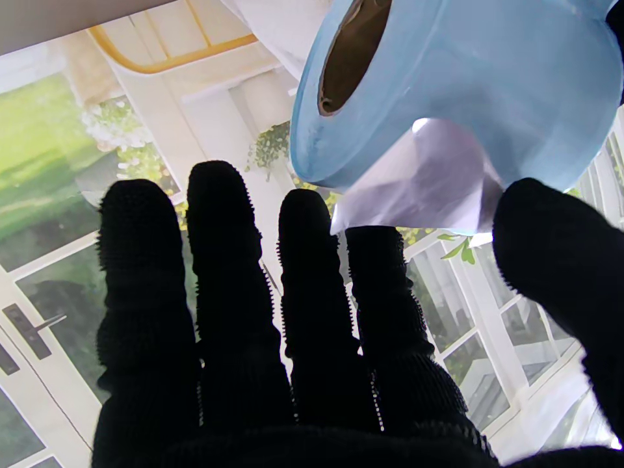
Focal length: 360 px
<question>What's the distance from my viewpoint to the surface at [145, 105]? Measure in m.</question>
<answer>The depth is 0.423 meters.</answer>
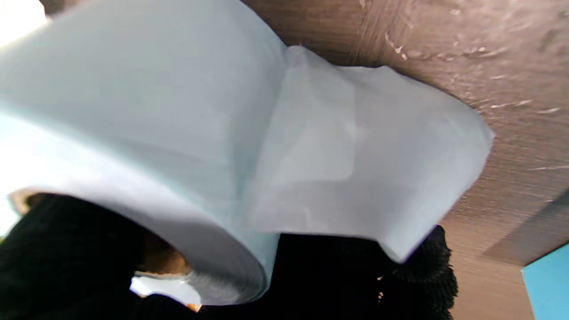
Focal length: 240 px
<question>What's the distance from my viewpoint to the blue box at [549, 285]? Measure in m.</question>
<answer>The depth is 0.116 meters.</answer>
